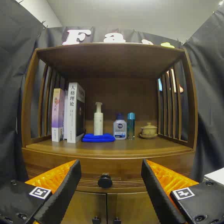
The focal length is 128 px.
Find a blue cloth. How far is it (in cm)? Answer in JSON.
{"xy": [98, 137], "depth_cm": 50.6}
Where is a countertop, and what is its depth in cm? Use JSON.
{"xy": [135, 147], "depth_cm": 41.2}
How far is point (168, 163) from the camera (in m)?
0.311
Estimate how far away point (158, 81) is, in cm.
66.7
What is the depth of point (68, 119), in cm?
46.5
